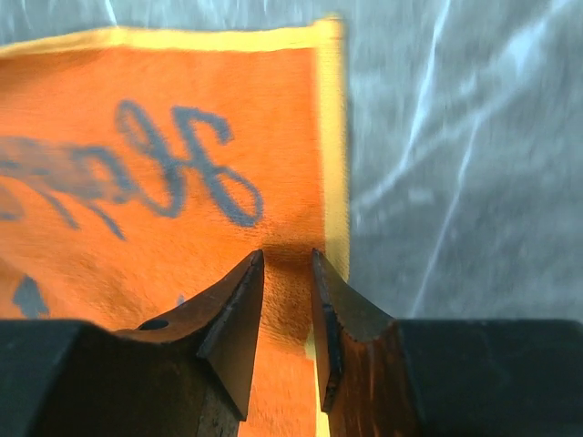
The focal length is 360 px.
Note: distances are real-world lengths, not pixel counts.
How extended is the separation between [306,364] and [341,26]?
0.141 m

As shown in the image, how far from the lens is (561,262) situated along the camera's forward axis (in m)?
0.124

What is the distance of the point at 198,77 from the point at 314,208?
0.070 m

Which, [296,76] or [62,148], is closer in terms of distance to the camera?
[296,76]

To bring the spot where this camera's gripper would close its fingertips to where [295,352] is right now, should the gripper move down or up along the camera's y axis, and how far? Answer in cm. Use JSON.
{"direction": "down", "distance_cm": 4.4}

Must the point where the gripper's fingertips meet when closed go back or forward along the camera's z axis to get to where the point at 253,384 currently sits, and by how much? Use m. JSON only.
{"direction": "forward", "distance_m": 0.026}

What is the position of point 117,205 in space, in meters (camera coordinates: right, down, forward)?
(-0.085, -0.006, 0.169)

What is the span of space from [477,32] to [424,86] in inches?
0.88

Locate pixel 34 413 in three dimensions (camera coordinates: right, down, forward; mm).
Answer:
(-22, 16, 29)

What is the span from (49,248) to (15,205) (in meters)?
0.028

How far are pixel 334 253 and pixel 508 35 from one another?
9.6 centimetres

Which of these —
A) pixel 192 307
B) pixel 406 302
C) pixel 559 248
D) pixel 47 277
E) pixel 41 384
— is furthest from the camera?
pixel 47 277

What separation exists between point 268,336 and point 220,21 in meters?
0.135

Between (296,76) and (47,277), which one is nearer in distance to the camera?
(296,76)

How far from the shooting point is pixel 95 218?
175 millimetres

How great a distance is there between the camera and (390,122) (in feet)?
0.426

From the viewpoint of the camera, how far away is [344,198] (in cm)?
14.1

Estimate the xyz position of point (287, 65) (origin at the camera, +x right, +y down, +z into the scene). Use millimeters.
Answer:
(-4, -57, 134)

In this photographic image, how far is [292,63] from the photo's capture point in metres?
0.133

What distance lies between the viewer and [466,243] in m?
0.132

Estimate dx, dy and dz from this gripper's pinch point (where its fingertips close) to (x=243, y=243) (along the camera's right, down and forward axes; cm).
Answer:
(-1.8, -0.7, 0.6)

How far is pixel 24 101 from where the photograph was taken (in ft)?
0.558

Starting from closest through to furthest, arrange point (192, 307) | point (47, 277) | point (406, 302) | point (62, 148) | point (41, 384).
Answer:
point (41, 384), point (192, 307), point (406, 302), point (62, 148), point (47, 277)

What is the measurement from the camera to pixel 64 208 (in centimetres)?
17.8

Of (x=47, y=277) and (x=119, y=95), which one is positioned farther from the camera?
(x=47, y=277)

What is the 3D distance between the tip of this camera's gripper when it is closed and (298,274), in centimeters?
0.9

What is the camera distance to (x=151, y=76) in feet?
0.490
